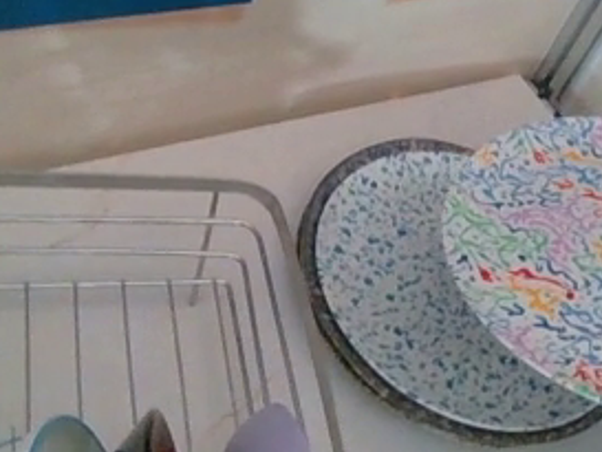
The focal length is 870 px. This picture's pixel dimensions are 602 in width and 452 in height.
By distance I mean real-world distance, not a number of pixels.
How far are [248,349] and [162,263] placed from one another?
0.281 feet

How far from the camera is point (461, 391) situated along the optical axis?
0.588m

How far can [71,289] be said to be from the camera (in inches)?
22.79

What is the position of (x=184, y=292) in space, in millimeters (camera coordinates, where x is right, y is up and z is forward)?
(-78, -45, 602)

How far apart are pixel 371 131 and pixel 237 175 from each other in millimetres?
142

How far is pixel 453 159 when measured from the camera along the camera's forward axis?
2.382 ft

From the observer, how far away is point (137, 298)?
1.927 ft

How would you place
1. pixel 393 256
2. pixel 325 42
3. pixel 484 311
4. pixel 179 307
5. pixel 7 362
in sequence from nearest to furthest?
pixel 484 311 → pixel 7 362 → pixel 179 307 → pixel 393 256 → pixel 325 42

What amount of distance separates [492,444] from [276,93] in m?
0.336

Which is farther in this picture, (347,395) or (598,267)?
(347,395)

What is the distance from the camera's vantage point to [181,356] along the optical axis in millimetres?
569

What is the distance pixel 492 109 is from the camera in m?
0.837

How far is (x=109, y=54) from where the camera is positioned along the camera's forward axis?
60.8cm

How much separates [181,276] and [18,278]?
105 mm

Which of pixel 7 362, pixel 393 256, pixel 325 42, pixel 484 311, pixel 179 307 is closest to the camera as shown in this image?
pixel 484 311

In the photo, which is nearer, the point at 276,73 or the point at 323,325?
the point at 323,325

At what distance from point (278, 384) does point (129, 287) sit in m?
0.119

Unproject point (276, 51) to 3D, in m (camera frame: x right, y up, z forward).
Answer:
(-0.019, 0.139, 0.691)

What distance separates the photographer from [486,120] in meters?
0.823

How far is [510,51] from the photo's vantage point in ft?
2.820

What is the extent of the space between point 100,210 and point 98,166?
0.054 m

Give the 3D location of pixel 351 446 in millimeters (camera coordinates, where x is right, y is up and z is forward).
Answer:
(34, -145, 573)

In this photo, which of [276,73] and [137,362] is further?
[276,73]
